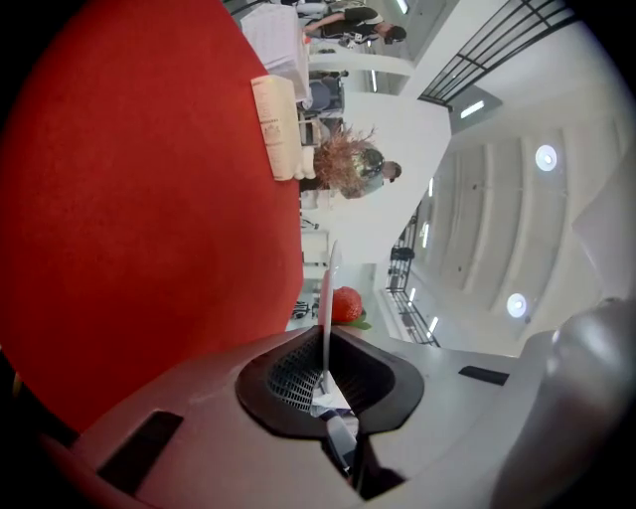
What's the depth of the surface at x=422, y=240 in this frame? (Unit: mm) 5525 mm
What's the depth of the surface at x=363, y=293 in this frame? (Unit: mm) 5587 mm
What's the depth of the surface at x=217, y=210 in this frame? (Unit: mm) 162 mm
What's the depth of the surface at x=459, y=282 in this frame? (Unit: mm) 4264 mm
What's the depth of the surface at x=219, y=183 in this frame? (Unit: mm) 159 mm
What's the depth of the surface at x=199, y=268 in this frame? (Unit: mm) 137 mm
